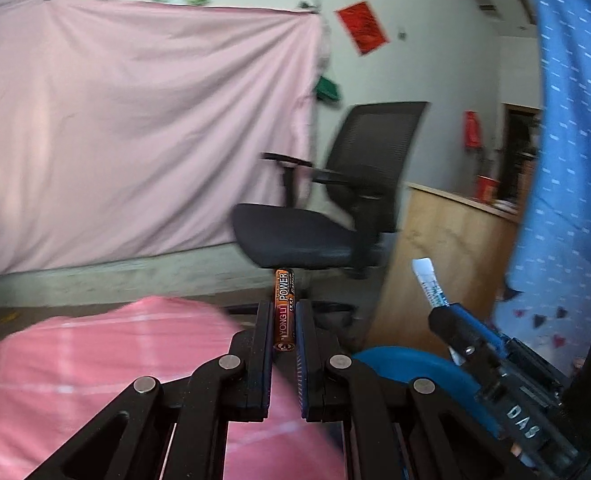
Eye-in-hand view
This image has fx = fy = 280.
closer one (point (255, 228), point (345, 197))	Point (255, 228)
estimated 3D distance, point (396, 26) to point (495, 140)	2452 millimetres
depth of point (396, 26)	1391 millimetres
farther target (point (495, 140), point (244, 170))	Point (495, 140)
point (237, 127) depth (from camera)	1074 millimetres
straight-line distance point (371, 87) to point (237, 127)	914 millimetres
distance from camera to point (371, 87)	1439 millimetres
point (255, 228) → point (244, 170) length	451 millimetres
